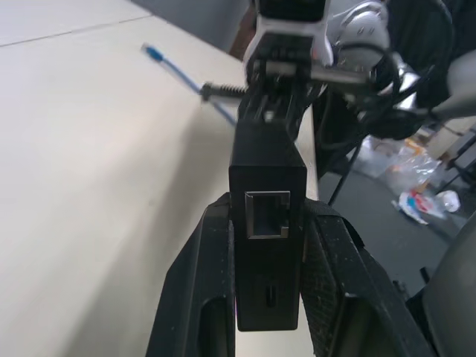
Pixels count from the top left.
- How far from the camera would you say the box @ (268, 179) is? Reply in plain English.
- Roughly 7.8 centimeters from the viewpoint.
- gripper aperture needed for the empty port @ (268, 214)? Reply in plain English.
- Best guess: 1.1 centimeters.
